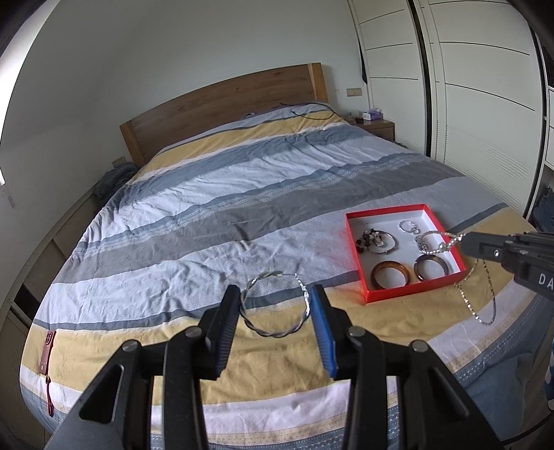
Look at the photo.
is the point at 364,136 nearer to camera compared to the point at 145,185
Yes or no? yes
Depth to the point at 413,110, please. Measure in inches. approx. 50.5 inches
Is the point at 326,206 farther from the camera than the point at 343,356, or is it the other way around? the point at 326,206
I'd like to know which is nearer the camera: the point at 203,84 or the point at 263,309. the point at 263,309
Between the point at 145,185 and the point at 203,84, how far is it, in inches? approx. 39.9 inches
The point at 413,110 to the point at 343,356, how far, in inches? approx. 73.1 inches
